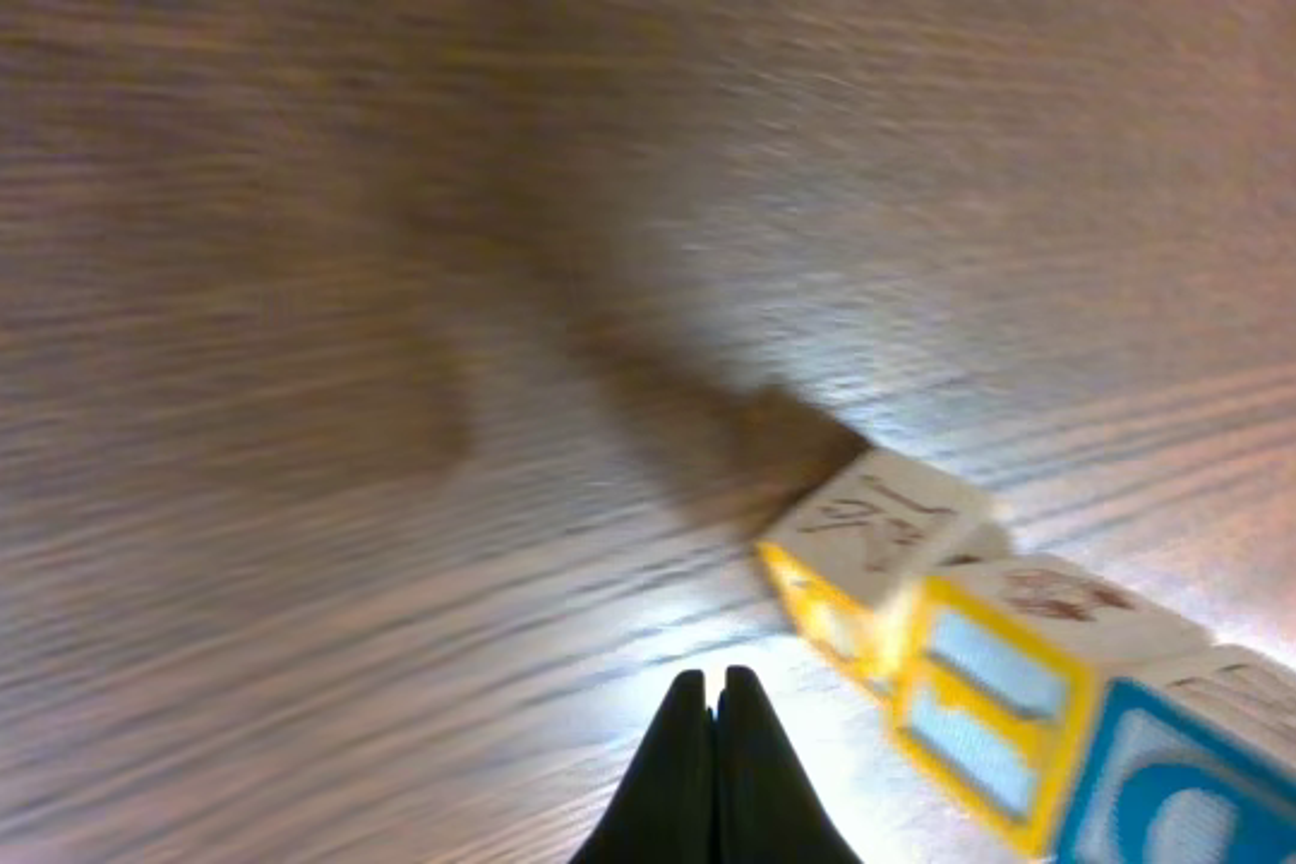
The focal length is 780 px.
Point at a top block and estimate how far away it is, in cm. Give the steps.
Location: (898, 517)
Edge pixels: (806, 636), (946, 474)
Span in pixels = sqrt((946 - 806)^2 + (636 - 474)^2) = 214 px
Actual span ≈ 3.9 cm
Distance from the camera = focal length * actual span / span in pixels = 780 * 3.9 / 214 = 14.2 cm
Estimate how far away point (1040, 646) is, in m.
0.10
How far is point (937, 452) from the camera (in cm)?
15.9
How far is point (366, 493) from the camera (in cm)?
10.2
